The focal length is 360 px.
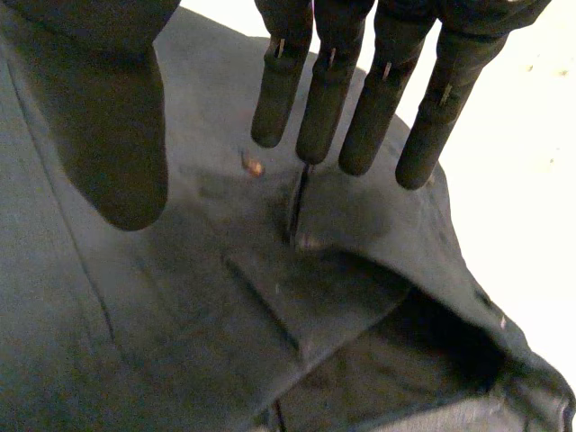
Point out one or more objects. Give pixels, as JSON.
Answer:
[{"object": "flat pocket", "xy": [297, 297]}]

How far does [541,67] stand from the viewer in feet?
1.69
